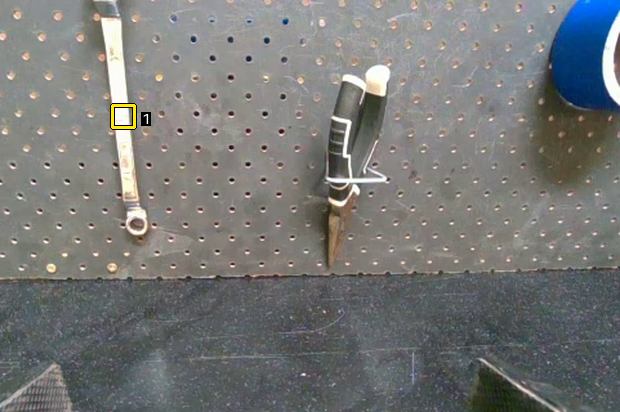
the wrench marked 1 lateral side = Left.
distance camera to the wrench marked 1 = 12.2 in.
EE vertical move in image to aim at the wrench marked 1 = Up.
